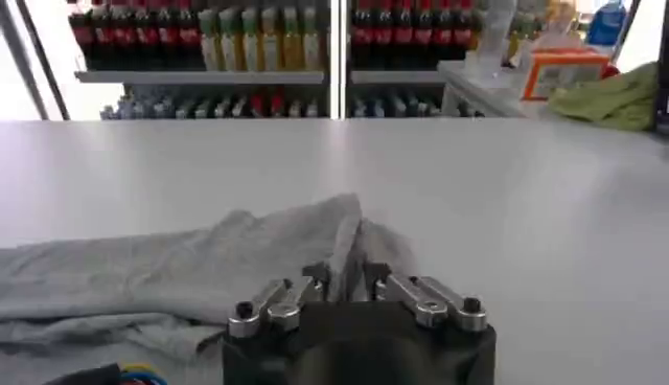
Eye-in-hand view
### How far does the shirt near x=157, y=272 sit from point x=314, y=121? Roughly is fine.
37 centimeters

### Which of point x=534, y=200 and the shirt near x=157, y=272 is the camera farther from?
point x=534, y=200

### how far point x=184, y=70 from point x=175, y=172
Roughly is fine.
98 centimeters

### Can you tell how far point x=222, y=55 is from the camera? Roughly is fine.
123 centimeters

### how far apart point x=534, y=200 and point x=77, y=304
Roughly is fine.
42 centimeters

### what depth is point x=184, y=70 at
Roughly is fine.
123 centimeters

